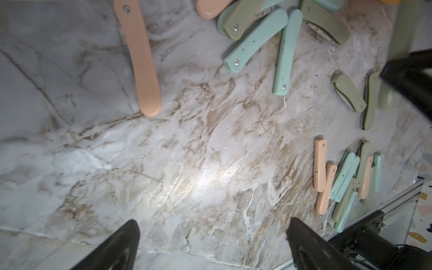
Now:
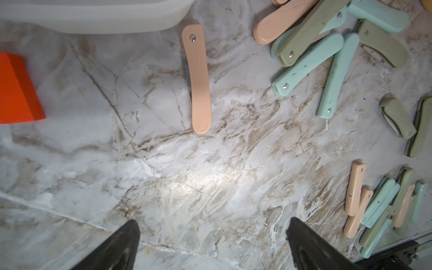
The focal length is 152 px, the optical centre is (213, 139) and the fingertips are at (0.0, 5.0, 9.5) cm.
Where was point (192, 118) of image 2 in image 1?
[138, 99]
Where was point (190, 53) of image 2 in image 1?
[126, 26]
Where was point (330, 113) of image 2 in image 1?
[285, 89]
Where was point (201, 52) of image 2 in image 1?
[139, 25]
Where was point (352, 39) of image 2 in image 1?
[296, 15]
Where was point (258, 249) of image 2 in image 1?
[233, 237]
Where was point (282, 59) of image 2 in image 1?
[227, 33]
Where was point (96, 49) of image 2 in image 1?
[9, 21]
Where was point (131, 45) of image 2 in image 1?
[54, 17]
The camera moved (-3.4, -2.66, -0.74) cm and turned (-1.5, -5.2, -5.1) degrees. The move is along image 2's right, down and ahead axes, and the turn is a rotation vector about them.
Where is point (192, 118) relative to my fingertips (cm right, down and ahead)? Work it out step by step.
Match in image 1: (138, 99)
Lens distortion: small
With the camera's turn undone = (138, 99) rotated by (1.5, 5.2, 5.1) degrees = (158, 91)
Shift in x = 158 - 192 = -34 px
Pixels from centre = 158 - 213 = -55 px
Depth = (focal length × move right - pixels from centre × move ahead) / shift = (152 × (-3.4) - (-55) × (-0.74)) / (-34) = (-516.8 - 40.7) / (-34) = -557.5 / (-34) = 16.4 cm
Right of the camera = (x - centre x) × depth / focal length = (192 - 213) × 16.4 / 152 = -2.3 cm
Down from the camera = (y - centre y) × depth / focal length = (118 - 139) × 16.4 / 152 = -2.3 cm
Offset = (right, down, depth) - fingertips = (-2.3, -2.3, 16.4) - (0.0, 5.0, 9.5) = (-2.3, -7.3, 6.9) cm
If I closed now, would that point be between the fingertips? no
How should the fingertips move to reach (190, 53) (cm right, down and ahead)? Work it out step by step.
Match in image 1: (126, 26)
Lens distortion: small
With the camera's turn undone = (126, 26) rotated by (1.5, 5.2, 5.1) degrees = (152, 18)
Shift in x = 152 - 190 = -38 px
Pixels from centre = 152 - 213 = -61 px
Depth = (focal length × move right - pixels from centre × move ahead) / shift = (152 × (-3.4) - (-61) × (-0.74)) / (-38) = (-516.8 - 45.14) / (-38) = -561.94 / (-38) = 14.8 cm
Right of the camera ≈ -2.3 cm
Down from the camera ≈ -7.9 cm
Offset = (right, down, depth) - fingertips = (-2.3, -7.9, 14.8) - (0.0, 5.0, 9.5) = (-2.3, -12.9, 5.3) cm
If I closed now, would that point be between the fingertips? no
